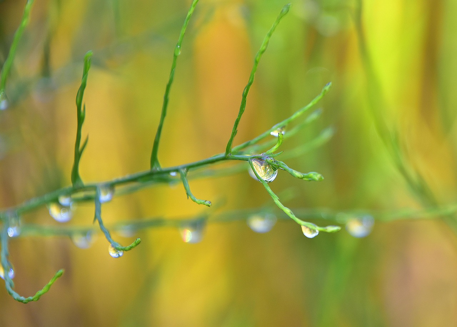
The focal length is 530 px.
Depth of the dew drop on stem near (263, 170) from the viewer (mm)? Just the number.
74

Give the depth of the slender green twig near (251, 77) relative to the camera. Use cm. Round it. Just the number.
6

